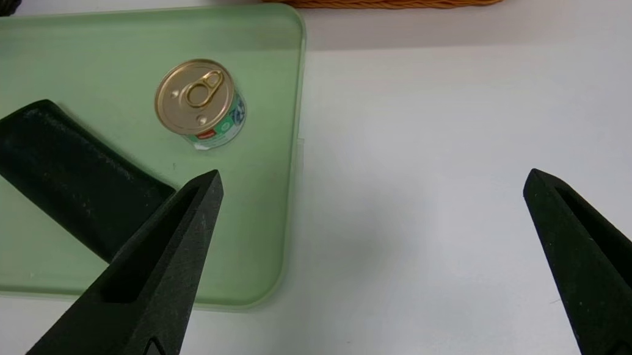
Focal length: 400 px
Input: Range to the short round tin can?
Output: 12 inches
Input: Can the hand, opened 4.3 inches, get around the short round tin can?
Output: yes
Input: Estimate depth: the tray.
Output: 15 inches
